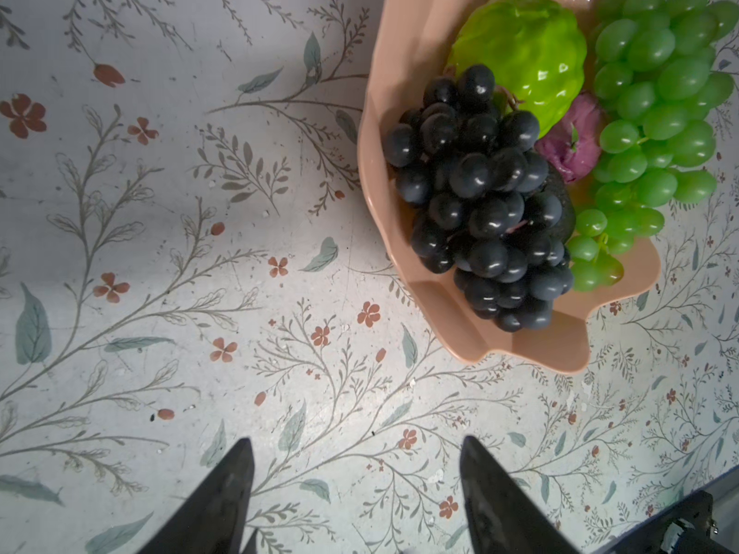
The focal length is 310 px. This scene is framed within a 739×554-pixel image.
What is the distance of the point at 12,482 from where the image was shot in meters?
0.14

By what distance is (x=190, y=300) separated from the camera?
0.547ft

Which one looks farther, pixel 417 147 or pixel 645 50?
pixel 645 50

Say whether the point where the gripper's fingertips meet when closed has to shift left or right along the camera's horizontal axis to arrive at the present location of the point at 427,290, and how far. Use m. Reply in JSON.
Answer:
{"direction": "right", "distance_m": 0.037}

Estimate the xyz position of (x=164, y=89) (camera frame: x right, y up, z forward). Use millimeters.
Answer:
(-105, 90, 155)

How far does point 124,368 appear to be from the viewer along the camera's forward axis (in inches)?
6.13

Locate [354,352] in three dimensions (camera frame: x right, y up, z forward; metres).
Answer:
(-0.010, -0.048, 0.211)

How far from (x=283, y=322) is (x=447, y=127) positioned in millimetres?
134

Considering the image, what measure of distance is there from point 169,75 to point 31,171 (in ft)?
0.25

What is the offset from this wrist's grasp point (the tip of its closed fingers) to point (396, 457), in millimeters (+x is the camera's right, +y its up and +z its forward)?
(25, -74, 137)

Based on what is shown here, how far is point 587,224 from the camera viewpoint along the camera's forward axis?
0.727 feet

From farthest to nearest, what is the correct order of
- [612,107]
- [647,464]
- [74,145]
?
[647,464] > [612,107] > [74,145]

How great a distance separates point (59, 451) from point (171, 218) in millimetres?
120

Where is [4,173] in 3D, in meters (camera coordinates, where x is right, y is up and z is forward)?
(-0.163, 0.043, 0.131)

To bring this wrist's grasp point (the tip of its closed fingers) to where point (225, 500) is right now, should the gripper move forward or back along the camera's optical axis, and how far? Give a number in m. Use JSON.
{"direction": "back", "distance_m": 0.021}

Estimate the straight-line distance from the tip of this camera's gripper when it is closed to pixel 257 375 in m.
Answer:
0.11

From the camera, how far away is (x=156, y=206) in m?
0.16

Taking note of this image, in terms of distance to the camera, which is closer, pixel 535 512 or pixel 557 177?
pixel 535 512

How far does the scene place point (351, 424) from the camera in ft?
0.70

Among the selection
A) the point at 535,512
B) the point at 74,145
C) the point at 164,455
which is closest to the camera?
the point at 535,512

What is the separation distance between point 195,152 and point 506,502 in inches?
7.43

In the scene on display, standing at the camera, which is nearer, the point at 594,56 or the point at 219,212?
the point at 219,212

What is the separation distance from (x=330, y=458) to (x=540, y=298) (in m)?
0.16

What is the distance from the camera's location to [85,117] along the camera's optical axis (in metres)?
0.14

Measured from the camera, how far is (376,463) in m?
0.22

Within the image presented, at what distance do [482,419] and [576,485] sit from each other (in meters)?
0.16

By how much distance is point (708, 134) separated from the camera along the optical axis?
0.18 meters
